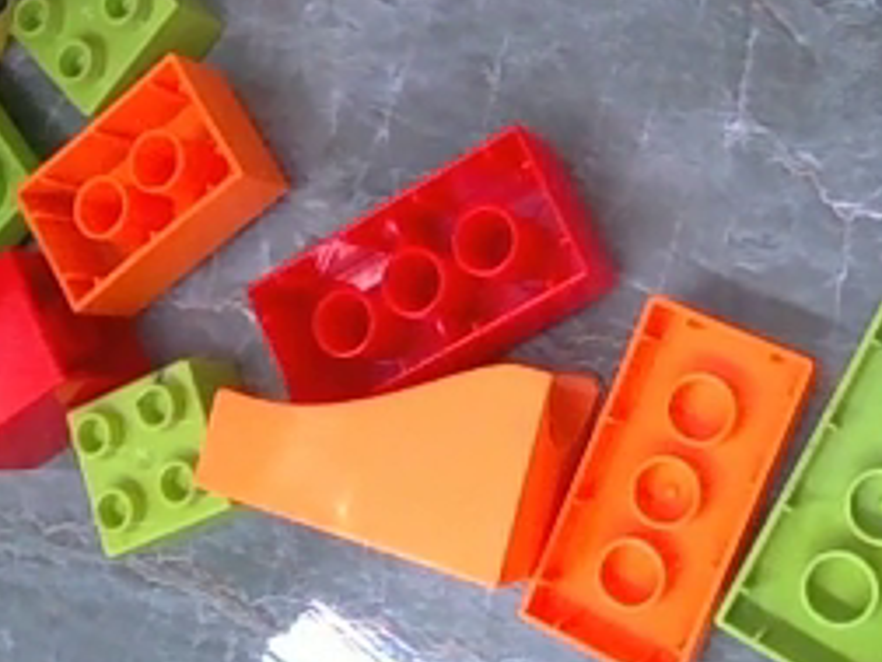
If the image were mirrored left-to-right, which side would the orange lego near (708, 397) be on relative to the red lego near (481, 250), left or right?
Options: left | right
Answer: left
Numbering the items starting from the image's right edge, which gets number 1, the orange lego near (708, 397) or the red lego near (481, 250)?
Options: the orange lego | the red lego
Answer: the orange lego
